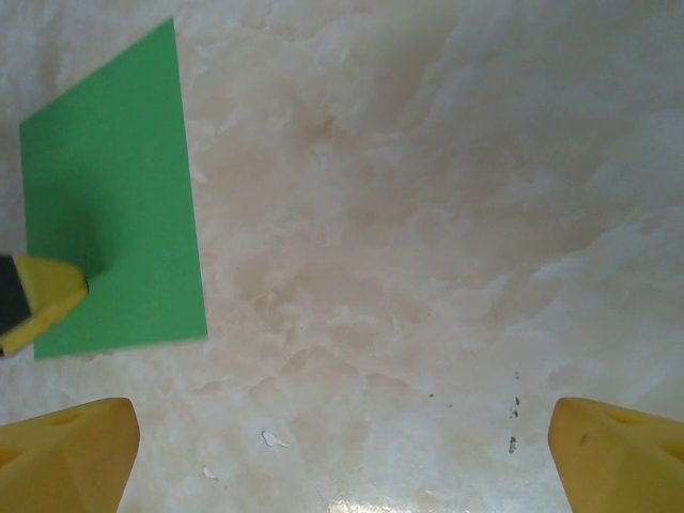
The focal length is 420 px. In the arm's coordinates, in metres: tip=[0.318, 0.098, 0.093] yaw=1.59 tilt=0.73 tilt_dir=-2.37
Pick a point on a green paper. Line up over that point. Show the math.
Green paper: pixel (108, 191)
Going straight down, the gripper lands at: (453, 361)
Gap right in the picture ~ -0.230 m
Gap up in the picture ~ 0.094 m
Picture right, in the arm's axes = (cos(yaw), sin(yaw)) = (cos(1.59), sin(1.59)) = (-0.019, 1.000)
Picture up, in the arm's axes = (-sin(yaw), cos(yaw)) = (-1.000, -0.019)
Move = gap right * picture right + gap up * picture up = -0.230 * (-0.019, 1.000) + 0.094 * (-1.000, -0.019) = (-0.090, -0.232) m
Goal = tip + move = (0.318, 0.098) + (-0.090, -0.232) = (0.228, -0.134) m
Distance to move = sqrt((-0.090)**2 + (-0.232)**2) = 0.249 m
Lined up before the move (within 0.02 m)? 0.249 >= 0.02, so no
